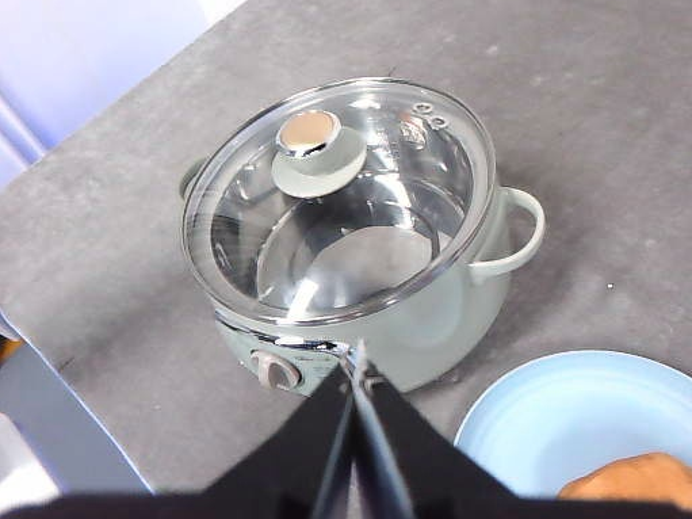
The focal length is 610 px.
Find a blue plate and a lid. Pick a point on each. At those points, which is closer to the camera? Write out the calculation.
Blue plate: at (572, 412), depth ≈ 44.0 cm
Lid: at (335, 254), depth ≈ 56.5 cm
Comparison: 44.0 < 56.5
Closer: blue plate
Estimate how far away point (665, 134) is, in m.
0.572
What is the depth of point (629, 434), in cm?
42.3
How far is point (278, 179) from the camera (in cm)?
43.1
